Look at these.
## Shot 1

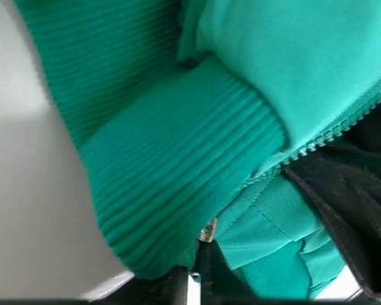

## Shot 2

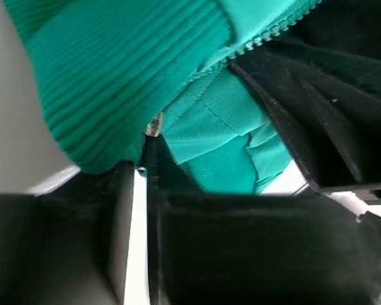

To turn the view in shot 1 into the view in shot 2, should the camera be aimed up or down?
down
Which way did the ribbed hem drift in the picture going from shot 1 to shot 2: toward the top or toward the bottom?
toward the top
